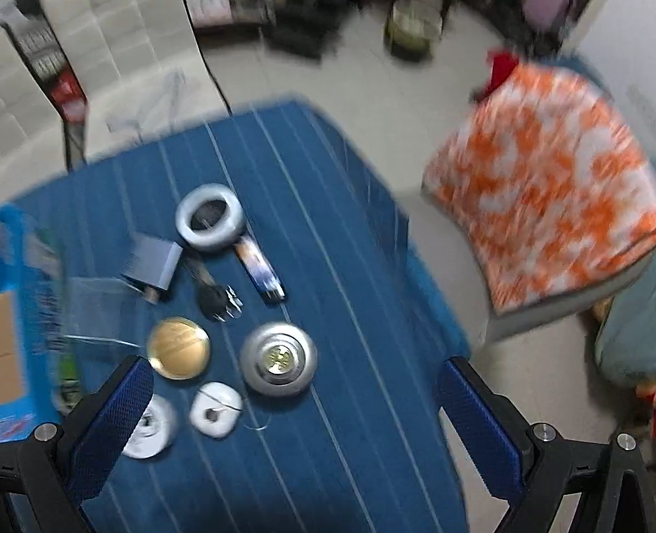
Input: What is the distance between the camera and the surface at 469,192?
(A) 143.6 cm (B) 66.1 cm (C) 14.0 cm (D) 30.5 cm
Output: B
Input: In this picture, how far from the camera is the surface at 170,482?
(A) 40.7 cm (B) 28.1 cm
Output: B
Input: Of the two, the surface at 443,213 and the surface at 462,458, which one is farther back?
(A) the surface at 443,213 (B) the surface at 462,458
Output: B
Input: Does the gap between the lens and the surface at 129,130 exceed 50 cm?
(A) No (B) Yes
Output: B
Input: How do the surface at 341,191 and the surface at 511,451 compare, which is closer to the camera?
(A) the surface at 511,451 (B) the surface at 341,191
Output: A
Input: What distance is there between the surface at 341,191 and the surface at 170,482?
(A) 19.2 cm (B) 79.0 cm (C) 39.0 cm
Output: C
